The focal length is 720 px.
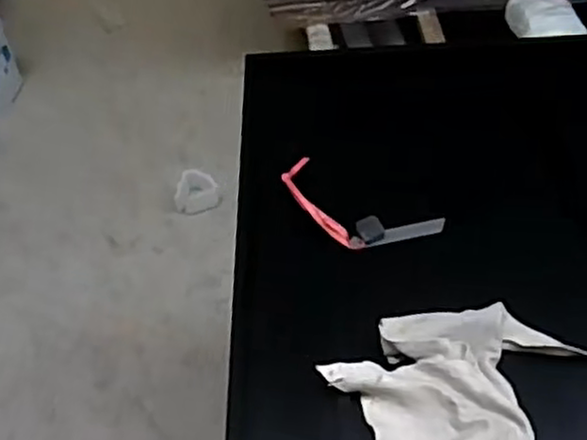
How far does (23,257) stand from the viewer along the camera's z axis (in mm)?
1820

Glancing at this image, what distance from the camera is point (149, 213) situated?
6.570 ft

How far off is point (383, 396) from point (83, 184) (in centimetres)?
180.9

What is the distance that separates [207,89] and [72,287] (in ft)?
2.919

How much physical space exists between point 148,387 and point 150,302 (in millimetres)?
250

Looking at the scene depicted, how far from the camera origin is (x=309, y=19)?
2.090m

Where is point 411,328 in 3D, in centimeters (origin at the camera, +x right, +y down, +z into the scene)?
(10.5, 9.6, 63.9)

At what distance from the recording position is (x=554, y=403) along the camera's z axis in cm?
62.3

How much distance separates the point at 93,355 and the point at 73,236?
360mm

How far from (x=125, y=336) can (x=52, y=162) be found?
2.475 feet

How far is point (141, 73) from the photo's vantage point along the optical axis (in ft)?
8.339

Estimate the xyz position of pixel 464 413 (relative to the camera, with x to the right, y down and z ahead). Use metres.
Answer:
(0.139, 0.156, 0.584)

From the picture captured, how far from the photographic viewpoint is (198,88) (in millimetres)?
2430

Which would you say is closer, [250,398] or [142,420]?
[250,398]

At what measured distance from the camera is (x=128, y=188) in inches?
89.52

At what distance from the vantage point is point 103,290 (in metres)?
1.798

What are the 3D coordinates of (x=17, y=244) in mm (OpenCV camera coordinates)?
(-695, 61, 1850)

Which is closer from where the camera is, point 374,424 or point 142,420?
point 374,424

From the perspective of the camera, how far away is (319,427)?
0.599m

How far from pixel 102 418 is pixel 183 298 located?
36.9cm
